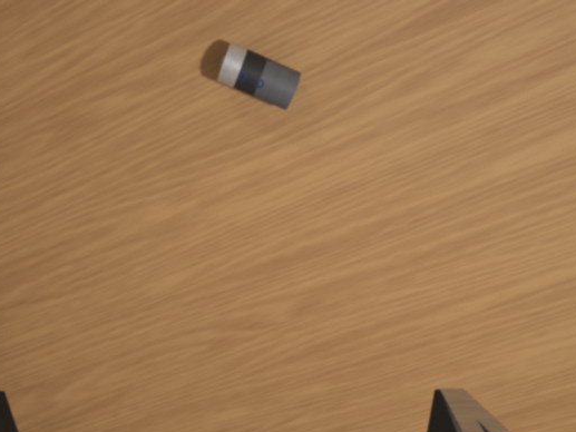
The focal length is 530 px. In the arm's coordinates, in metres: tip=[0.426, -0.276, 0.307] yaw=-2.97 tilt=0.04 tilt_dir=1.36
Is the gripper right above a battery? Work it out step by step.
Battery: pixel (259, 76)
Going straight down, the gripper lands at: (263, 71)
Gap right in the picture ≈ -0.002 m
Gap up in the picture ≈ -0.003 m
Picture right, in the arm's axes = (cos(yaw), sin(yaw)) = (cos(-2.97), sin(-2.97)) = (-0.985, -0.171)
Picture up, in the arm's axes = (-sin(yaw), cos(yaw)) = (0.171, -0.985)
Move = gap right × picture right + gap up × picture up = -0.002 × (-0.985, -0.171) + (-0.003) × (0.171, -0.985) = (0.001, 0.003) m
Target = tip + move = (0.426, -0.276) + (0.001, 0.003) = (0.427, -0.273) m
Length of the move = √(0.001² + 0.003²) = 0.003 m
Lined up (within 0.02 m)? 0.003 < 0.02, so yes
